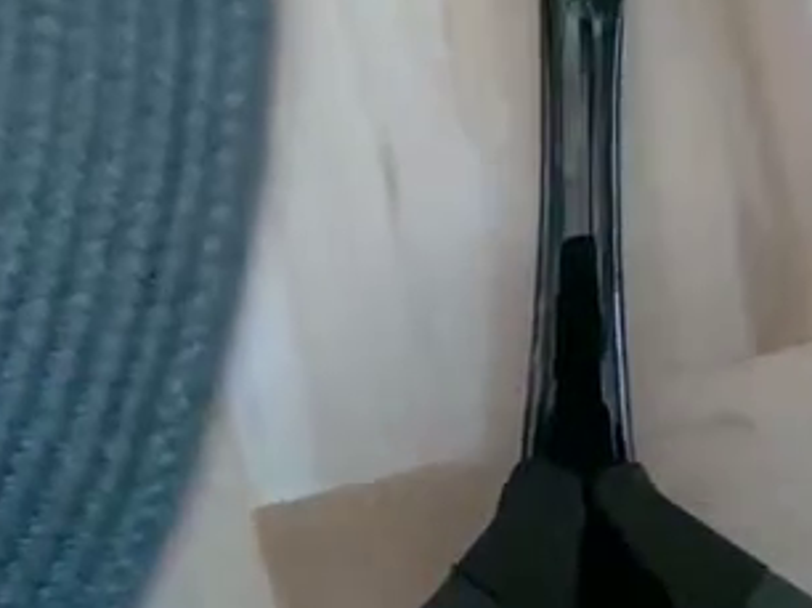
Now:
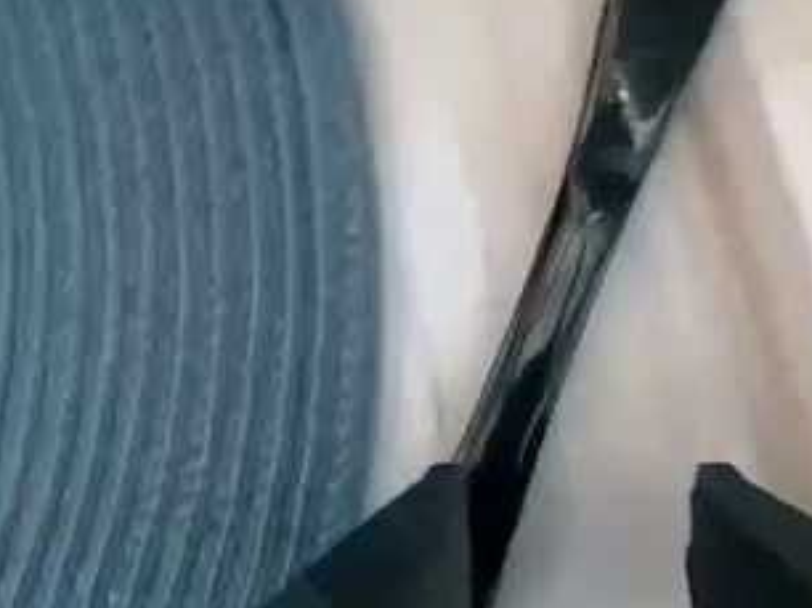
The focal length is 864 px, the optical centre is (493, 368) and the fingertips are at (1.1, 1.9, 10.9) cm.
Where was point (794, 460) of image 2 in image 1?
[781, 252]
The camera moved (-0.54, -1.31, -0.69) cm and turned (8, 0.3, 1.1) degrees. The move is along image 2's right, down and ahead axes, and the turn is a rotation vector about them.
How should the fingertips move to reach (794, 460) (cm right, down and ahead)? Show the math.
Match in image 1: (781, 252)
Lens distortion: small
With the camera's turn undone = (781, 252) rotated by (-8, -0.3, -1.1) degrees = (772, 368)
Disparity in y = 368 − 460 = -92 px
Pixels from centre = 368 − 368 = 0 px
Depth = (focal length × move down − pixels from centre × move ahead) / disparity = (864 × (-1.31) − 0 × (-0.69)) / (-92) = (-1131.84 − 0) / (-92) = -1131.84 / (-92) = 12.3 cm
Right of the camera = (x − centre x) × depth / focal length = (794 − 493) × 12.3 / 864 = 4.3 cm
Down from the camera = (y − centre y) × depth / focal length = (460 − 368) × 12.3 / 864 = 1.3 cm
From the fingertips = (right, down, depth) − fingertips = (4.3, 1.3, 12.3) − (1.1, 1.9, 10.9) = (3.2, -0.6, 1.4) cm
Is that point where the fingertips would close? maybe
